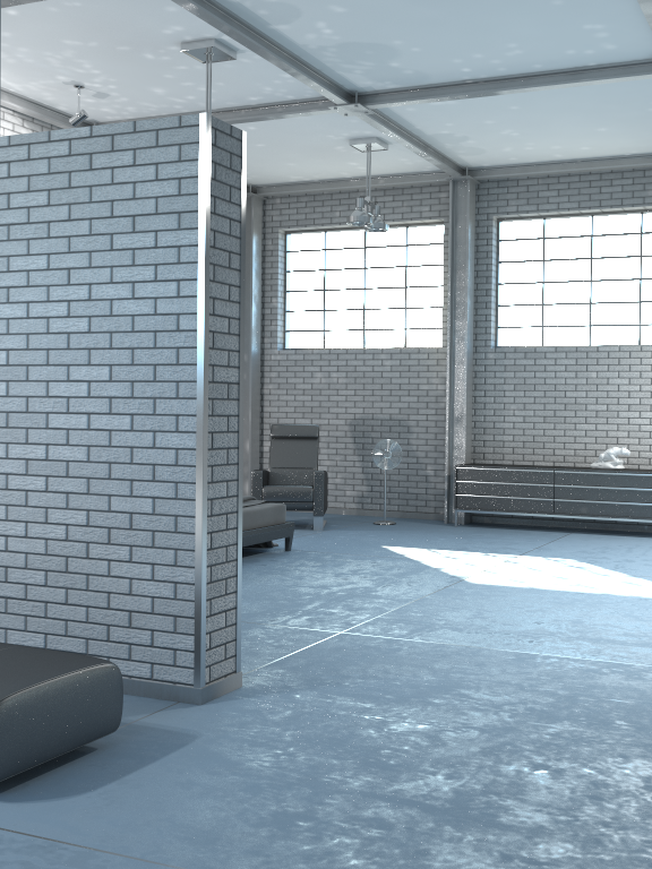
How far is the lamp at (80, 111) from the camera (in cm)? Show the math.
Edge pixels: (82, 84), (76, 126)
Actual span ≈ 36.9 cm
Apparent span = √((82 - 76)² + (126 - 84)²) = 42 px
Focal length ≈ 1000 px
Distance = focal length × actual span / apparent span = 1000 × 36.9 / 42 = 878.6 cm
